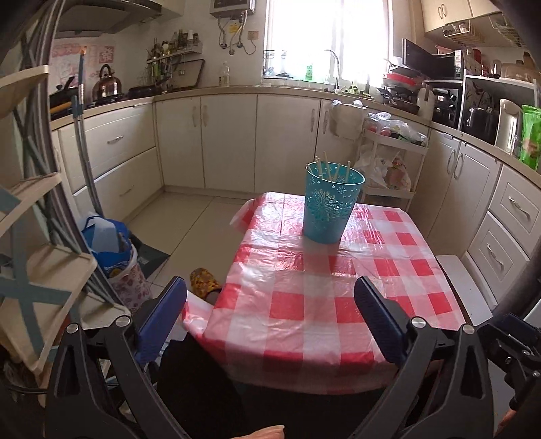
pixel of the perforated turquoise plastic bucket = 329,206
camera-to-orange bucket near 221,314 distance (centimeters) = Orange bucket not visible
